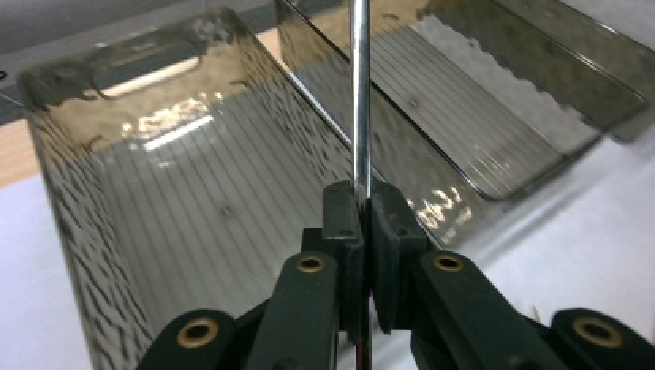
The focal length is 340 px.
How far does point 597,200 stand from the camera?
0.895ft

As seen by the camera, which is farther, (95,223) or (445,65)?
(445,65)

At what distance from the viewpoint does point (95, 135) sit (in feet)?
0.95

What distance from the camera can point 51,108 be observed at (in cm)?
25.0

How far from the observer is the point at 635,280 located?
239 mm

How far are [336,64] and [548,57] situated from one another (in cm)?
16.8

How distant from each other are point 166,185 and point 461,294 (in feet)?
0.84

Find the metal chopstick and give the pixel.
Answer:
[359,90]

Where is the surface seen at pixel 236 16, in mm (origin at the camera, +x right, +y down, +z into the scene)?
(-72, -133, 270)

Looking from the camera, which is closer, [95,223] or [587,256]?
[95,223]

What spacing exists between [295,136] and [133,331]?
0.17 m

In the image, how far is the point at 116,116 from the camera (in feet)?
0.96

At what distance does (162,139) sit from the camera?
0.29m

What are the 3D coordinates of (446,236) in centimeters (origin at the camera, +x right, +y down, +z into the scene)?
(8.2, 3.5, 23.4)

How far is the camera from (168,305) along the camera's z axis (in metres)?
0.22

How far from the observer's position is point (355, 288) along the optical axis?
0.08 metres

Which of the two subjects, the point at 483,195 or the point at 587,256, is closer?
the point at 483,195

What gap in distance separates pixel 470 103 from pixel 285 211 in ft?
0.67
